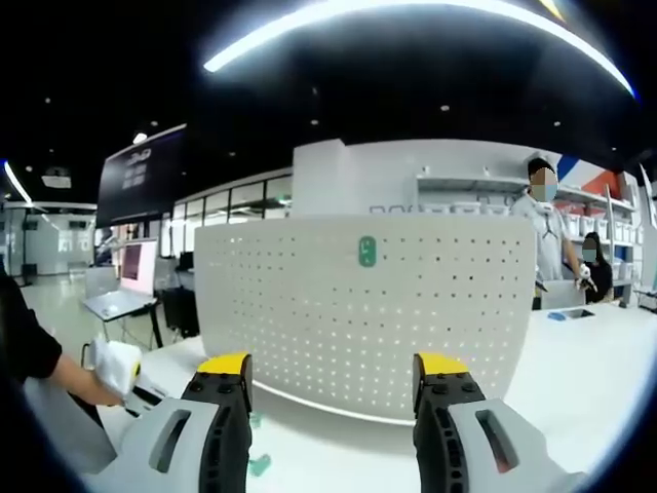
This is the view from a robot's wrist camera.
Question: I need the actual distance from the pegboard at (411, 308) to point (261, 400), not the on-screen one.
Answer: Roughly 35.6 cm

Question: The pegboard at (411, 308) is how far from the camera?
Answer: Roughly 29.5 cm

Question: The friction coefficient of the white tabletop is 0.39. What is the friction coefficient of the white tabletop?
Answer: It is 0.39

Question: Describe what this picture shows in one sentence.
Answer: A gripper with yellow-tipped black jaws faces a white perforated board with a green piece on it, standing on a white table in a bright room with people and shelves in the background.

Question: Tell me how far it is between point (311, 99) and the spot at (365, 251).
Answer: Roughly 262.1 cm

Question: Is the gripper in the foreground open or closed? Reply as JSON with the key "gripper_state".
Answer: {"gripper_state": "open"}

